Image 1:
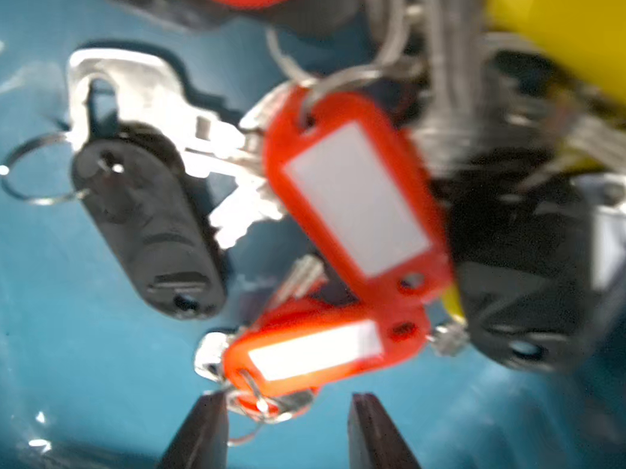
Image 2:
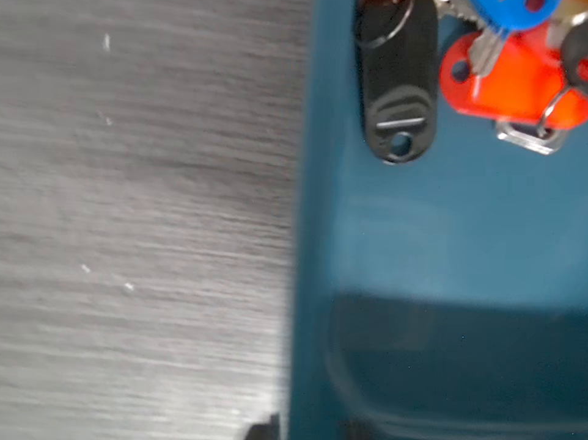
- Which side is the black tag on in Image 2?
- right
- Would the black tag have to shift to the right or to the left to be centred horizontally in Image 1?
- right
